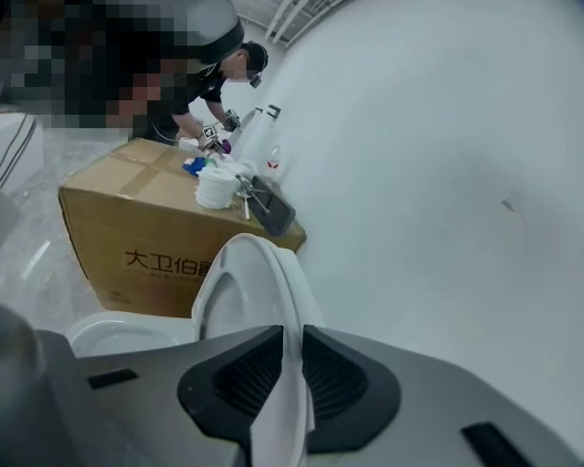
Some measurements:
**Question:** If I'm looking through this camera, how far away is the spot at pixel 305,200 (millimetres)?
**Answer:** 687 millimetres

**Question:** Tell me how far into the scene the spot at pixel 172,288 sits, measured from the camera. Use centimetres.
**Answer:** 57.0 centimetres

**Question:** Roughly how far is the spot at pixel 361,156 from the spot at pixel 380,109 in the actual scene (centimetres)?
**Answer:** 17.1 centimetres

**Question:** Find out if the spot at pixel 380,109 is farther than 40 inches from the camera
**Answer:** no

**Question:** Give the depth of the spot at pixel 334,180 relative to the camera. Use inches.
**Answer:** 21.8 inches

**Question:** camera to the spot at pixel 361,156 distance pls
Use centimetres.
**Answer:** 46.8 centimetres

